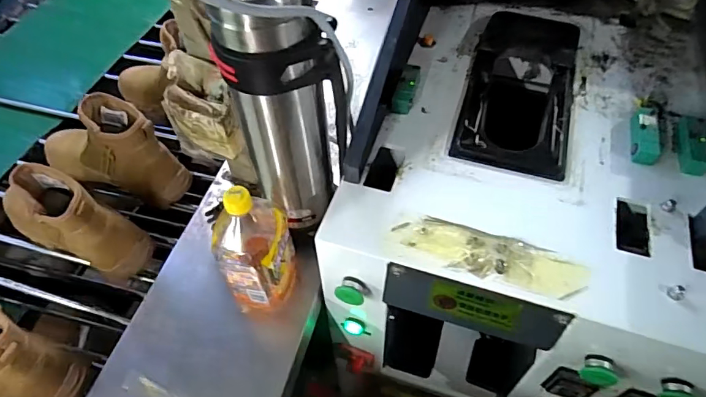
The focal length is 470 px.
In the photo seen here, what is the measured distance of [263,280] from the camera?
1.933ft

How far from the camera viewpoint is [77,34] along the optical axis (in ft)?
4.719

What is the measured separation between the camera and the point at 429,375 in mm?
865

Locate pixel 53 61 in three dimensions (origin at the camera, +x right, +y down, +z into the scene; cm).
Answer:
(-89.8, -41.0, 139.8)

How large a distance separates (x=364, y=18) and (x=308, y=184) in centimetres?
66.6

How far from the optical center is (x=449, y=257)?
1.761 ft

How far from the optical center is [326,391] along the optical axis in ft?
3.876

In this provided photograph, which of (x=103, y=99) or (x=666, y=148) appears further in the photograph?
(x=103, y=99)

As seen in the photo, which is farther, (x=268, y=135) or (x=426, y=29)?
(x=426, y=29)

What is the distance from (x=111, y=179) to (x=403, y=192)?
1.696ft

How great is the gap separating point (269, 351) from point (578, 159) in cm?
48.9

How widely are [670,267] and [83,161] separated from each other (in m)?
0.876

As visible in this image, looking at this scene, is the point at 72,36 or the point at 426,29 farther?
the point at 72,36

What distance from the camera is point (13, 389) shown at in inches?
21.31

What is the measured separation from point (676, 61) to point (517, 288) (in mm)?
530

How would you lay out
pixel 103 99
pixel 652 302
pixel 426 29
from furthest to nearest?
pixel 426 29 > pixel 103 99 > pixel 652 302

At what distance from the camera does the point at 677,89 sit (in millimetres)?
716

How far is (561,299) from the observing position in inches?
20.07

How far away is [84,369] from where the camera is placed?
2.051ft

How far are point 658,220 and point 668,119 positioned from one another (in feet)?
0.651

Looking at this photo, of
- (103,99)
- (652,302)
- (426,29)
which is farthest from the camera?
(426,29)

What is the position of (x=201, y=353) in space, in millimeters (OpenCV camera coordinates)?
(-204, 208, 628)

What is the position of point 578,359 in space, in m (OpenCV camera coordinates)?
(0.275, 0.197, 0.571)
